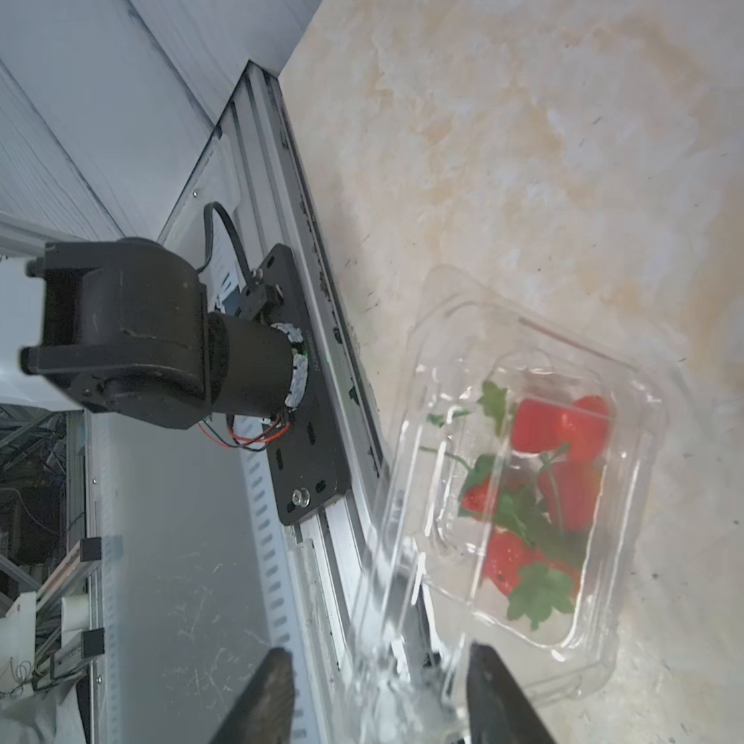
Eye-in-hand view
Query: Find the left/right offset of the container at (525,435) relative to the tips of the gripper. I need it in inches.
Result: 2.5 inches right
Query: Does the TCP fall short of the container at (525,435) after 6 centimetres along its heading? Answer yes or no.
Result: yes
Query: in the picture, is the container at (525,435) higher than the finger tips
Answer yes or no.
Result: yes
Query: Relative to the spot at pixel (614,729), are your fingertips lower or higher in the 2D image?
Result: higher
